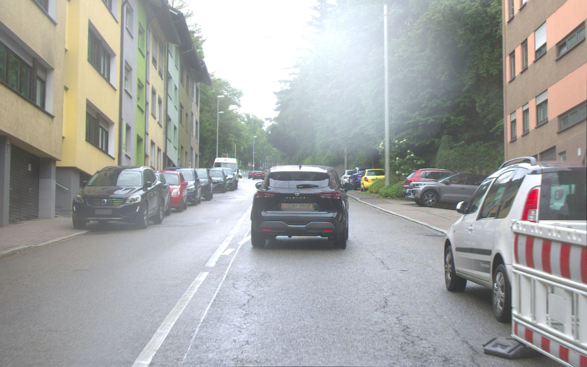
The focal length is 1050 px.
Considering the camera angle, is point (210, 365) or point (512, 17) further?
point (512, 17)

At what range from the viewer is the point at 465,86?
189 feet

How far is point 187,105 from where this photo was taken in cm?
6849

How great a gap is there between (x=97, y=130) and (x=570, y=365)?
32.0m

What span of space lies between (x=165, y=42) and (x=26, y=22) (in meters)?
30.4

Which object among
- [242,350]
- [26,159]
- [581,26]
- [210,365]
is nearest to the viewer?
[210,365]

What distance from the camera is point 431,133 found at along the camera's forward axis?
56766 mm

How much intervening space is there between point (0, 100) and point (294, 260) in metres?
10.1

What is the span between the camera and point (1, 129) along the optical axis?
83.0ft

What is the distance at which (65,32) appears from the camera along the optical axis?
31.2 m

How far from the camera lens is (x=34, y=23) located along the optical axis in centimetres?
2747

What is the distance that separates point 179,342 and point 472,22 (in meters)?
48.9

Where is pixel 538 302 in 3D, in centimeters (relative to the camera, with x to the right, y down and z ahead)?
(194, 95, 824)

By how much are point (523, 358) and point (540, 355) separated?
38cm

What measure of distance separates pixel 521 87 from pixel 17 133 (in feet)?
87.2

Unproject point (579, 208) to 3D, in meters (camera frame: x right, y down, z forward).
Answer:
(2.00, 0.20, 7.28)

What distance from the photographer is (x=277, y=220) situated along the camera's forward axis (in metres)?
19.0

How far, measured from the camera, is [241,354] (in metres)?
8.74

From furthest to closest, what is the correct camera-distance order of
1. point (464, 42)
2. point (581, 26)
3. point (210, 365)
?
1. point (464, 42)
2. point (581, 26)
3. point (210, 365)

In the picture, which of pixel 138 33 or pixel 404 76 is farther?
pixel 404 76

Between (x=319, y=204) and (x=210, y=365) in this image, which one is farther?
(x=319, y=204)

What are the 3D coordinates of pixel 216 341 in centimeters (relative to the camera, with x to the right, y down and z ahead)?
(-66, 142, 928)

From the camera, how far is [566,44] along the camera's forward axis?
1539 inches
